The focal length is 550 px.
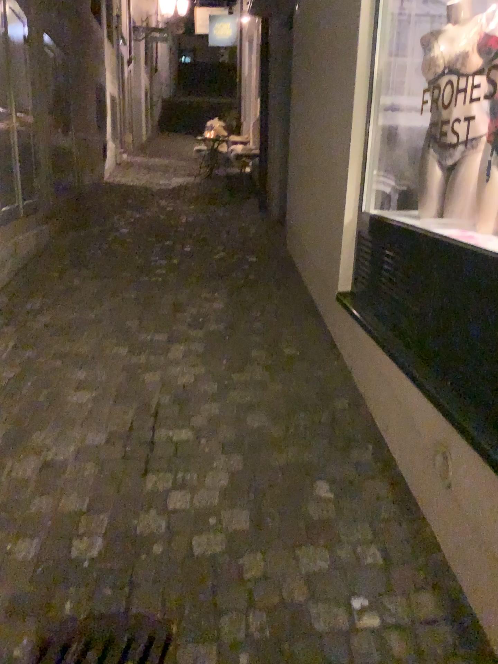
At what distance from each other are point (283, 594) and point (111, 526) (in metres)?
0.63

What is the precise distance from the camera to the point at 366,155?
297 centimetres

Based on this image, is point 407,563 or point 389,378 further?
point 389,378

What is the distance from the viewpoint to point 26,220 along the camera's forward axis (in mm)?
4551

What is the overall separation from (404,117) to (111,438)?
2180 mm

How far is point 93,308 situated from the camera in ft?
12.5

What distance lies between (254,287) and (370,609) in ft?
9.82

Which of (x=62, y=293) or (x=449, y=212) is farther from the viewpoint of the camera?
(x=62, y=293)

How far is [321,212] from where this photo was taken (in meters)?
3.49

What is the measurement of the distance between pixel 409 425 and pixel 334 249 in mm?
1474

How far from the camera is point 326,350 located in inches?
128

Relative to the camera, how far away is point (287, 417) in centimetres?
255

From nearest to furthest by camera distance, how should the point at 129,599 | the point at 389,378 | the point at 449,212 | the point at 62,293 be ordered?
the point at 129,599 < the point at 389,378 < the point at 449,212 < the point at 62,293

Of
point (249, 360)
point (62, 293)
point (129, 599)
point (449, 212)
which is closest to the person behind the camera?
point (129, 599)

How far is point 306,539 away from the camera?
1831 mm

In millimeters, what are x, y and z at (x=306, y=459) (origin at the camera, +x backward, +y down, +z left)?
(-2244, 548, -237)

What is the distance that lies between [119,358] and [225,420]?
2.96 feet

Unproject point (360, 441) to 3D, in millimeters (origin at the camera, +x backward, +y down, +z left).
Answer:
(-2369, 500, -484)

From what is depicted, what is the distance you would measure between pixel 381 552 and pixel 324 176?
2.34 metres

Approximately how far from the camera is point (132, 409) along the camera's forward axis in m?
2.61

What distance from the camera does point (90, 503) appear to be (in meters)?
1.99

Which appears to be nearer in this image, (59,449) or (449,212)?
(59,449)

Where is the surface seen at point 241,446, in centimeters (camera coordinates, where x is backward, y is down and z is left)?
(-233, 51, 3)
